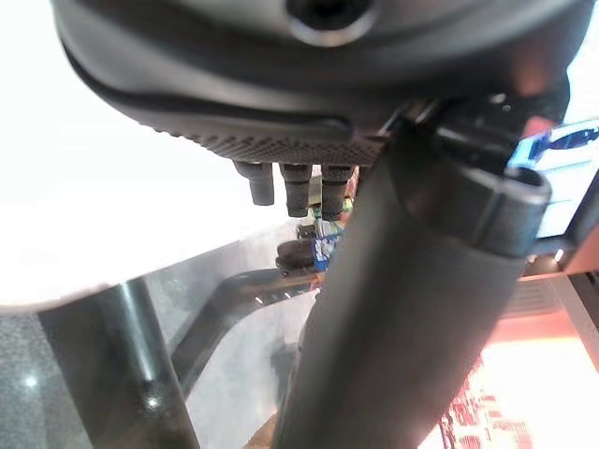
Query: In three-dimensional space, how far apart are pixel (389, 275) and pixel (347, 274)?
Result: 12 mm
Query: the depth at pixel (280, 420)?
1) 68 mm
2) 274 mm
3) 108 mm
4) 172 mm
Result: 3
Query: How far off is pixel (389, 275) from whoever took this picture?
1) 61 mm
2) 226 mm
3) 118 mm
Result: 1
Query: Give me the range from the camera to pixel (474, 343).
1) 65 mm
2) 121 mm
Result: 1
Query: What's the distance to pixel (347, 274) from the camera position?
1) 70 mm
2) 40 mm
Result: 1
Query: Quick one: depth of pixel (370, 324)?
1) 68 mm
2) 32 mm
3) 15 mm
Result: 1
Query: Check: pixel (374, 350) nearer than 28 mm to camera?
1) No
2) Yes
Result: 1
